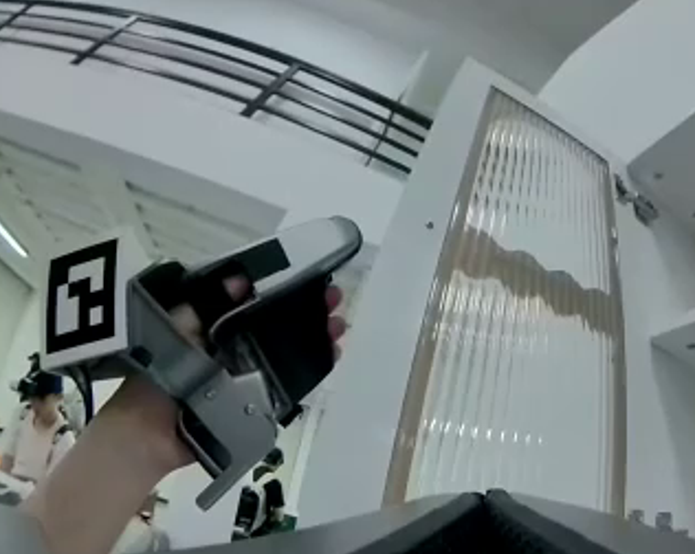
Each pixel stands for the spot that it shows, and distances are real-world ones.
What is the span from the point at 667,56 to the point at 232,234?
8.284 ft

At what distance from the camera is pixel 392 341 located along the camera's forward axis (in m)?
0.22

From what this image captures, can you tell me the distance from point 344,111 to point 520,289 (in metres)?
2.56

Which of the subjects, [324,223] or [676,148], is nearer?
[324,223]

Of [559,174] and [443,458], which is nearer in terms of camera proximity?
[443,458]

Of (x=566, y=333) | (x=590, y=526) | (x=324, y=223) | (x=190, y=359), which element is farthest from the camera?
(x=566, y=333)

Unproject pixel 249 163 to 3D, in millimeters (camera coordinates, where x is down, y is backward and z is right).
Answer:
(-582, -1816, -525)

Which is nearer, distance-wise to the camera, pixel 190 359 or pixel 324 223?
pixel 190 359

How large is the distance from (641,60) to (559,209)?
125.7 centimetres

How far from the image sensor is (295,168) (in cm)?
181.9

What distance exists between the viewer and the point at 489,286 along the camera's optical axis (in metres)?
0.25

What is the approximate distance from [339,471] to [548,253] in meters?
0.27

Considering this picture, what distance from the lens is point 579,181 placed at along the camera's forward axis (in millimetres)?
348

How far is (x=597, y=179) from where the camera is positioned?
0.36 m

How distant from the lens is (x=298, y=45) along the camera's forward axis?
9.375 ft

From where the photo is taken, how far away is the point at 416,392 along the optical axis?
0.683 ft

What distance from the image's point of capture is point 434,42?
3201 millimetres

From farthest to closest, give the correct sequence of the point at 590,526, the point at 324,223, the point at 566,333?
1. the point at 566,333
2. the point at 324,223
3. the point at 590,526

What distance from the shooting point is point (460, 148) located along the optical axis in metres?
0.32

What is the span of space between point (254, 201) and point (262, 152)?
277 mm

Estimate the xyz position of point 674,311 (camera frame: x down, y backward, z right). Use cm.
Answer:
(3.4, -29.1, 41.6)

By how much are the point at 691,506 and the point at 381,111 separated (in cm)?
288.7

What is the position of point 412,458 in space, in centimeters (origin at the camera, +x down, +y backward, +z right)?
(11.3, -18.8, 3.4)
